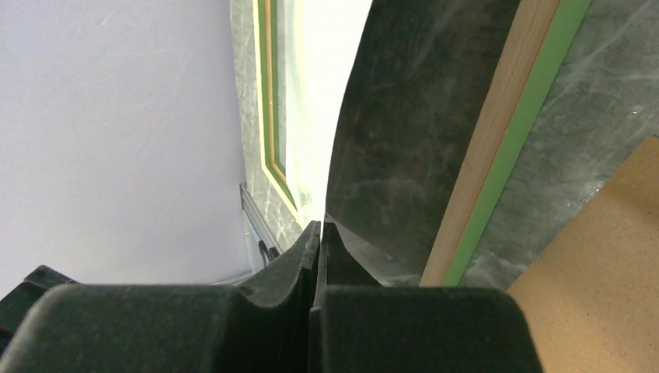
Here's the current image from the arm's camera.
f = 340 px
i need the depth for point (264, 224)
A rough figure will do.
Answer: 0.66 meters.
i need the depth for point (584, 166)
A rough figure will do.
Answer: 0.14 meters.
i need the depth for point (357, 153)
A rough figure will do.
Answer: 0.29 meters.
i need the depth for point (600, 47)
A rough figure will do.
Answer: 0.12 meters.
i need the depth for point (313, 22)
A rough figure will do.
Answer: 0.30 meters.
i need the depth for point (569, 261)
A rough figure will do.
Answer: 0.15 meters.
